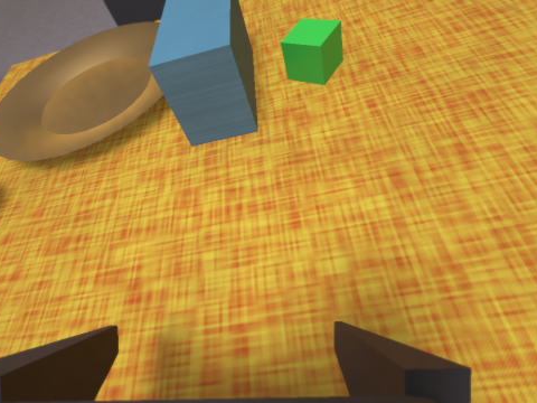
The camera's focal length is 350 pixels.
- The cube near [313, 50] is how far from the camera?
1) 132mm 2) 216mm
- 2
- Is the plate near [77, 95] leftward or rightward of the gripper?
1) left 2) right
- 1
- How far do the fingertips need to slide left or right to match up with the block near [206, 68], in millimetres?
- 15mm left
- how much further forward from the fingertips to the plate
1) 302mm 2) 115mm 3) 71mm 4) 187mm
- 4
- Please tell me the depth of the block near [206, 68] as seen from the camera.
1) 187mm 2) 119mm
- 1
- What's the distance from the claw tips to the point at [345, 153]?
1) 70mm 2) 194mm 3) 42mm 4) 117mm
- 4
